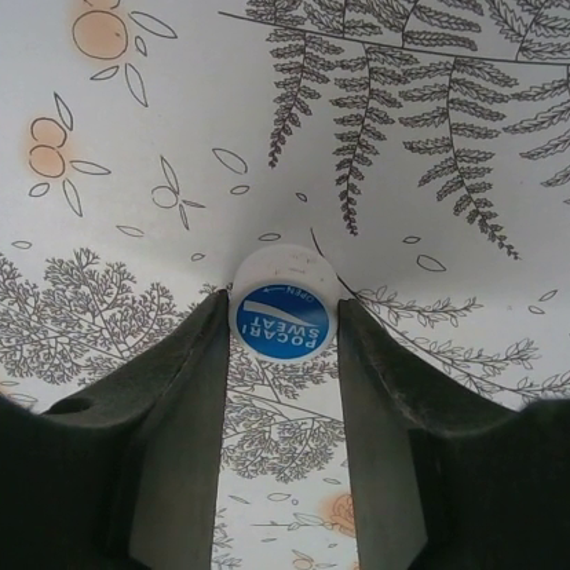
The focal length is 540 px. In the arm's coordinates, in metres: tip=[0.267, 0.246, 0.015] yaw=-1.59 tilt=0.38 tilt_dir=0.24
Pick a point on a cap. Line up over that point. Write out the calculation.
Cap: pixel (285, 302)
Where the gripper would land: (284, 306)
Offset right in the picture: about 0.002 m
Offset up in the picture: about 0.008 m
Picture right, in the arm's axes = (cos(yaw), sin(yaw)) = (cos(-1.59), sin(-1.59)) = (-0.019, -1.000)
Picture up, in the arm's axes = (-sin(yaw), cos(yaw)) = (1.000, -0.019)
Move = offset right * picture right + offset up * picture up = 0.002 * (-0.019, -1.000) + 0.008 * (1.000, -0.019) = (0.008, -0.002) m
Target = tip + move = (0.267, 0.246) + (0.008, -0.002) = (0.275, 0.244) m
Distance to move = sqrt(0.008^2 + (-0.002)^2) = 0.008 m
Lined up to begin with (within 0.02 m)? 0.008 < 0.02, so yes
